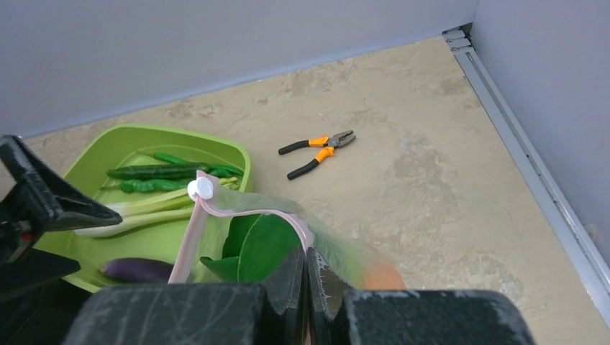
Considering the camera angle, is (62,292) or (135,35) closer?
(62,292)

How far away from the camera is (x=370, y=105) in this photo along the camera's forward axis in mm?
602

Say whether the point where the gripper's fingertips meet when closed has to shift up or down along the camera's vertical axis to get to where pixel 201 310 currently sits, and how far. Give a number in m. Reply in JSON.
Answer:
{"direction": "up", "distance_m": 0.022}

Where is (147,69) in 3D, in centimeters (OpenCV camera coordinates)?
(-35.6, -23.3, 67.4)

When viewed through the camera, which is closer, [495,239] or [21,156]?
[21,156]

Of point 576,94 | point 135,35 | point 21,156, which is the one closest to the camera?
point 21,156

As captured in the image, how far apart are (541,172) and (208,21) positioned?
2.119 feet

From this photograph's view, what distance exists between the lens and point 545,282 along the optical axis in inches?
15.65

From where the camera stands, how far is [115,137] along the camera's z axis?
60.4 cm

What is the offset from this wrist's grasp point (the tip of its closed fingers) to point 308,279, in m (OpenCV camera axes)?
(0.002, -0.002, -0.044)

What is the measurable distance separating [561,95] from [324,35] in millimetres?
435

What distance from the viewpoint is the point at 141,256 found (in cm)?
53.0

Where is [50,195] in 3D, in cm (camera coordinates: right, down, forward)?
(-22.7, 1.6, 27.0)

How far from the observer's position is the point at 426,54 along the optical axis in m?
0.64

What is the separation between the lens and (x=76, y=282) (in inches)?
17.41

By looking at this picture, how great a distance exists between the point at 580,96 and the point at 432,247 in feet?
0.95

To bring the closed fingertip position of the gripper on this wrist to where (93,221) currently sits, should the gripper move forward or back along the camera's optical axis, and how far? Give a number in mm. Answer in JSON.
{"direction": "forward", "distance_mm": 153}

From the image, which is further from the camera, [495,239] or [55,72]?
[55,72]

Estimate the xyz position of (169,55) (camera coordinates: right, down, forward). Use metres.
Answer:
(-0.298, -0.255, 0.654)

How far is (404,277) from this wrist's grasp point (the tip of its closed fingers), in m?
0.34

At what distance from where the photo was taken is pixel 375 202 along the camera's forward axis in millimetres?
500

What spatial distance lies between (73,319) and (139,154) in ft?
1.02

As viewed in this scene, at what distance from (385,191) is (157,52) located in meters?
0.54

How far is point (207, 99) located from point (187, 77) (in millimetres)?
68

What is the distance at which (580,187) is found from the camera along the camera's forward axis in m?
0.45

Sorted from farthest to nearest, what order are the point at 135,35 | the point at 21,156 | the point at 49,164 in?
the point at 49,164, the point at 135,35, the point at 21,156

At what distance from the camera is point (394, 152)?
53.9 cm
